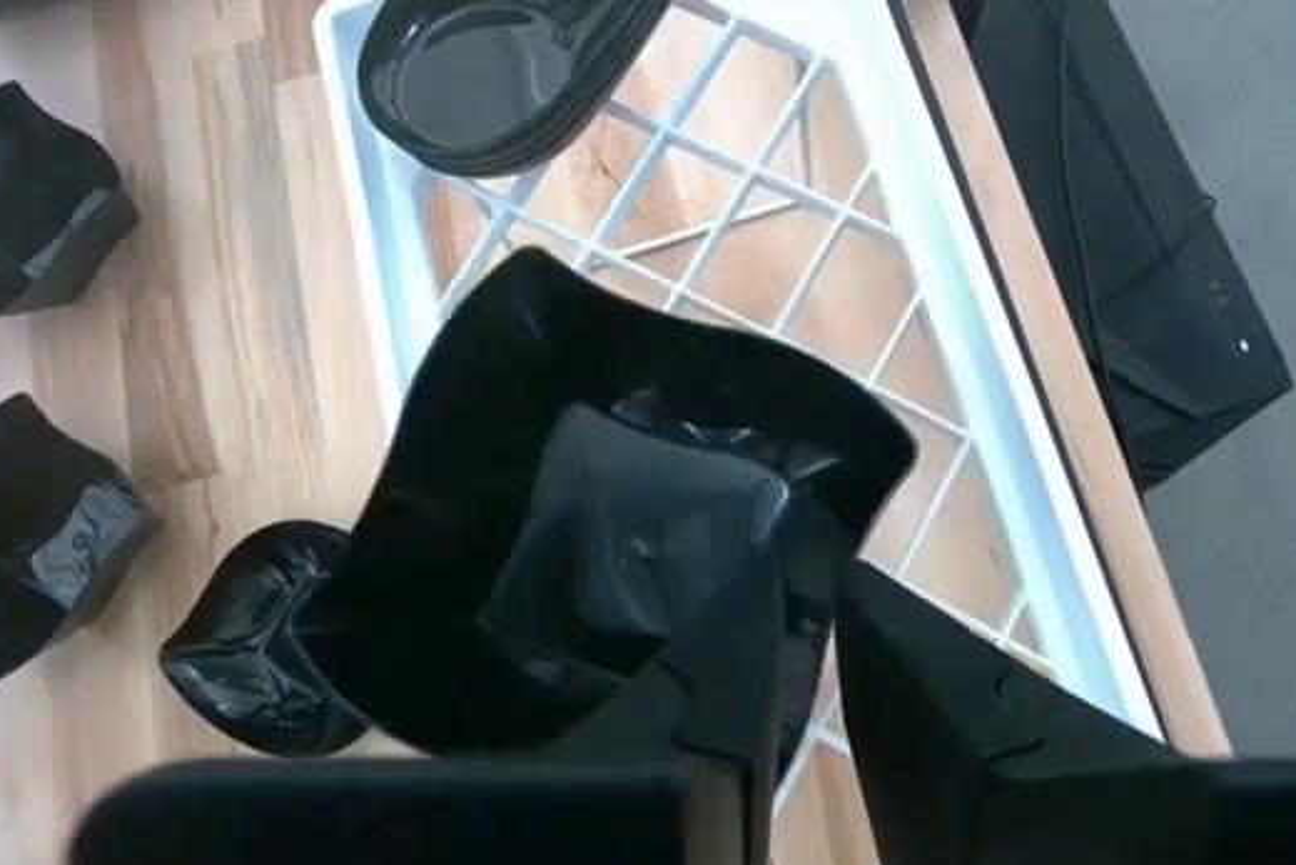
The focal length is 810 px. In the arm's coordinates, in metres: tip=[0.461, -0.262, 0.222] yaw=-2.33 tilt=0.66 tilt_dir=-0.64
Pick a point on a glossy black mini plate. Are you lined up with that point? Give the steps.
Glossy black mini plate: pixel (606, 522)
Where the gripper would land if lowered straight down: (806, 662)
Error right in the picture: about -0.037 m
Error up in the picture: about 0.017 m
Picture right, in the arm's axes = (cos(yaw), sin(yaw)) = (cos(-2.33), sin(-2.33)) = (-0.688, -0.725)
Picture up, in the arm's axes = (-sin(yaw), cos(yaw)) = (0.725, -0.688)
Move = error right * picture right + error up * picture up = -0.037 * (-0.688, -0.725) + 0.017 * (0.725, -0.688) = (0.038, 0.015) m
Goal = tip + move = (0.461, -0.262) + (0.038, 0.015) = (0.499, -0.247) m
Distance to move = sqrt(0.038^2 + 0.015^2) = 0.041 m
Lined up (within 0.02 m)? 0.041 >= 0.02, so no
